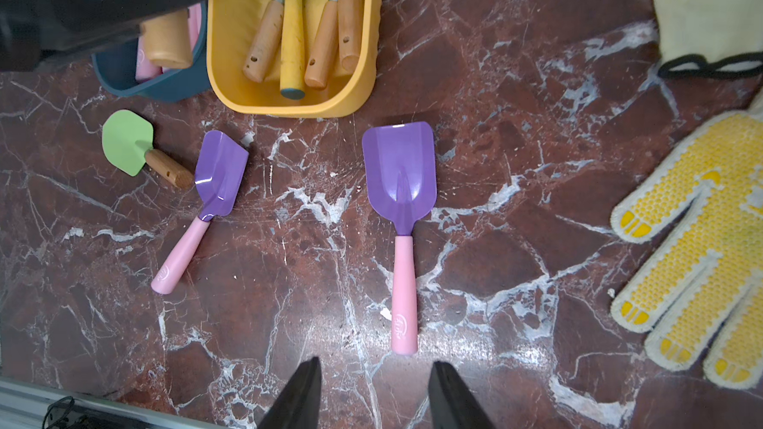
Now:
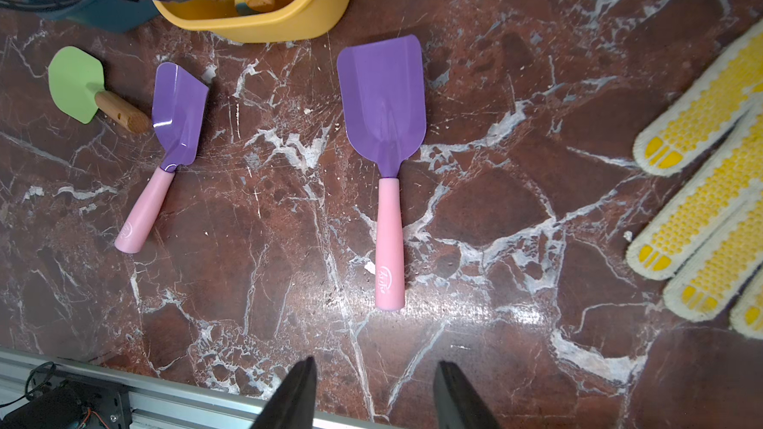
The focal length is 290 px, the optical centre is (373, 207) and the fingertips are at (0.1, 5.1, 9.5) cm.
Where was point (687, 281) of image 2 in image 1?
[664, 334]
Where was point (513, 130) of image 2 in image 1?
[510, 199]
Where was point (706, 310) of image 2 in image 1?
[682, 361]
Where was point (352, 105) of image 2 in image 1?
[373, 174]
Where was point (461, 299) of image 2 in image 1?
[467, 345]
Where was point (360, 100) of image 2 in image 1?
[381, 169]
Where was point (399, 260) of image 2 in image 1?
[413, 308]
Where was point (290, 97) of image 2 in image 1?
[318, 162]
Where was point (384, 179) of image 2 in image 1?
[400, 236]
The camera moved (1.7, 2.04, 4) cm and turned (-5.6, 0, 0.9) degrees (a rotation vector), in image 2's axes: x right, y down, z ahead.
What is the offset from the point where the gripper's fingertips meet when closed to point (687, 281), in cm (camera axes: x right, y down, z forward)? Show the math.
Same point in image 1: (664, 334)
Lens distortion: small
Corrected for the turn = (664, 334) rotated by (5.6, 0, -0.9) degrees = (655, 297)
Shift in x = 655 - 687 = -32 px
Pixels from centre = 655 - 373 = 282 px
Depth = (focal length × move right - pixels from centre × move ahead) / shift = (290 × 1.7 - 282 × 4) / (-32) = (493 - 1128) / (-32) = -635 / (-32) = 19.8 cm
Right of the camera ≈ 21.5 cm
Down from the camera ≈ 4.7 cm
Offset = (right, down, depth) - fingertips = (21.5, 4.7, 19.8) - (0.1, 5.1, 9.5) = (21.4, -0.4, 10.3) cm
Between the fingers? no
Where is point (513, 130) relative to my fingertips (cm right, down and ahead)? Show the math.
Same point in image 1: (510, 199)
Lens distortion: small, but non-square pixels can throw off triangulation
Estimated depth ≈ 22.5 cm
Right of the camera ≈ 10.9 cm
Down from the camera ≈ -5.6 cm
Offset = (right, down, depth) - fingertips = (10.9, -5.6, 22.5) - (0.1, 5.1, 9.5) = (10.8, -10.7, 13.0) cm
Between the fingers? no
